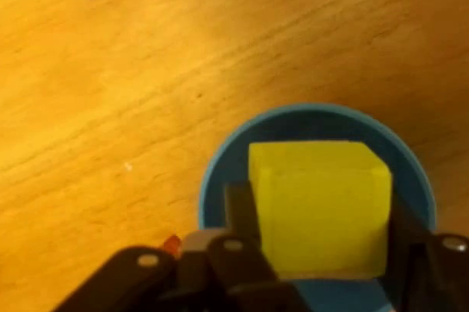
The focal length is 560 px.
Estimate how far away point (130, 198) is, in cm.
29.9
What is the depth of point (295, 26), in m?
0.25
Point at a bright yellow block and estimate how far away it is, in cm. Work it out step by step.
Pixel: (320, 180)
Edges: (257, 209), (389, 209)
Apparent size = 389 - 257 = 132 px
Physical size ≈ 3.4 cm
Depth = focal length · physical size / apparent size = 560 · 3.4 / 132 = 14.4 cm
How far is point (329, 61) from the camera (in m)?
0.25
